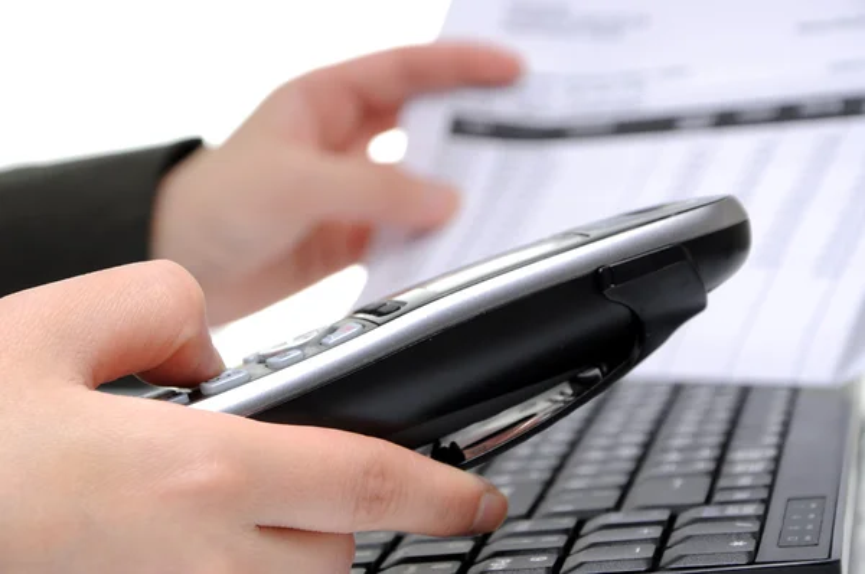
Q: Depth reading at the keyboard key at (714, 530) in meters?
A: 0.365 m
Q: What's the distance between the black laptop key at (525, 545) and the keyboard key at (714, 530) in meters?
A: 0.038 m
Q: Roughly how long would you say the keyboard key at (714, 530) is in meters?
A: 0.017 m
